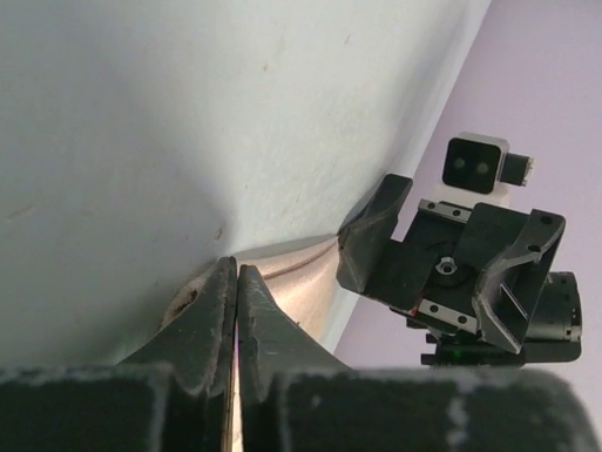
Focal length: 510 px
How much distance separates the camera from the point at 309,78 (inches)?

The point at 309,78 sits about 5.9 inches away.

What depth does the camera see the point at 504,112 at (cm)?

The depth is 67.9 centimetres.

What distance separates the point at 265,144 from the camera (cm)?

Approximately 14.0 centimetres.

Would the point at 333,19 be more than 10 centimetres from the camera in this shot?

Yes.

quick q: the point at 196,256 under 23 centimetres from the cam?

Yes.

